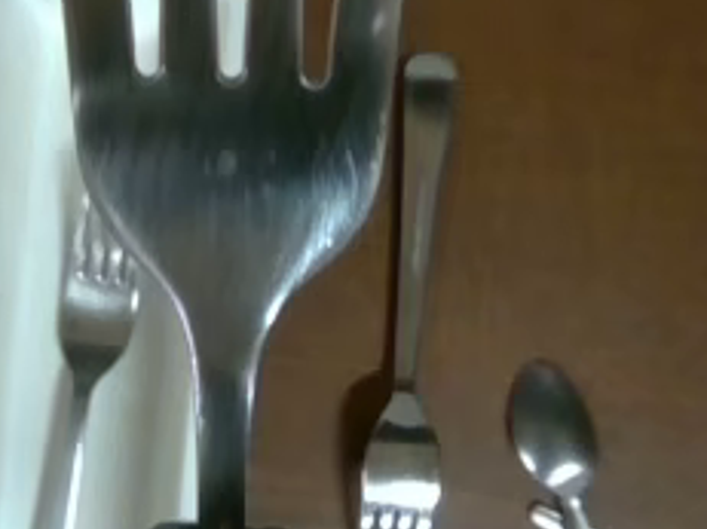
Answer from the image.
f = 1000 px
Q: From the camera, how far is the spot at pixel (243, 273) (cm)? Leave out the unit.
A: 8.9
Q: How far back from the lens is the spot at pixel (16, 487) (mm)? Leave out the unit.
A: 341
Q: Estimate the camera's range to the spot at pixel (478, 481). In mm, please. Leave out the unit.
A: 367
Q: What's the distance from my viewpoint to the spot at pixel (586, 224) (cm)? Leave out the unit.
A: 36.9
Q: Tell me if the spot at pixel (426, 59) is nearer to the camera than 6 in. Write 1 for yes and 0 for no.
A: 0
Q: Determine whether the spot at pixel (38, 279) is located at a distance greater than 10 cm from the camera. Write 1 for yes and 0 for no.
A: 1
